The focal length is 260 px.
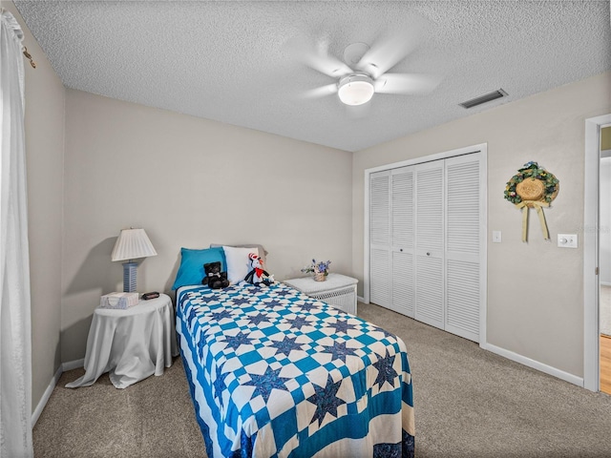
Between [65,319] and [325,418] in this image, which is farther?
[65,319]

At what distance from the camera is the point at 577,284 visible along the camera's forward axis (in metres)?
2.14

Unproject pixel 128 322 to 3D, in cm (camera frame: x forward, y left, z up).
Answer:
(208, 142, -75)

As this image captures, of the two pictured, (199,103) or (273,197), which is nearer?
(199,103)

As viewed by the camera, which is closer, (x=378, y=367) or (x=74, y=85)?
(x=378, y=367)

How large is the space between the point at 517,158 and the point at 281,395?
287 cm

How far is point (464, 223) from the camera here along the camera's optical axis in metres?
2.93

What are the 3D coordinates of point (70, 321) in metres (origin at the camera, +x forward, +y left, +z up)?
(2.30, 2.08, -0.81)

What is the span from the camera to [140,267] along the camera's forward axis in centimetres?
257

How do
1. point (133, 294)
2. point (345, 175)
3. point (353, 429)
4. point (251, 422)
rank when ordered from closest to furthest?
point (251, 422) < point (353, 429) < point (133, 294) < point (345, 175)

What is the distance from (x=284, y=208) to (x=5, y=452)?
2932 mm

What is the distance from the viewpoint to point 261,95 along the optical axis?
240cm

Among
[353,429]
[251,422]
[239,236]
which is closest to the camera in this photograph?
[251,422]

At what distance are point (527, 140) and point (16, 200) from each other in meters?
3.67

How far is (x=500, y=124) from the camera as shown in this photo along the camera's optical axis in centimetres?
258

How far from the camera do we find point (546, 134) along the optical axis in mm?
2289

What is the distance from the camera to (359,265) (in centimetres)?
425

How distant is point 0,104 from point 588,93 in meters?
3.72

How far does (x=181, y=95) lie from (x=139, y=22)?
0.88m

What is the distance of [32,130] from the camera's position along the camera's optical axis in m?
1.70

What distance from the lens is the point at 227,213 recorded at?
3115 millimetres

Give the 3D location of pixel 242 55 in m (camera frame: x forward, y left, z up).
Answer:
(1.82, 0.44, 1.21)

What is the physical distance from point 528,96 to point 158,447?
154 inches
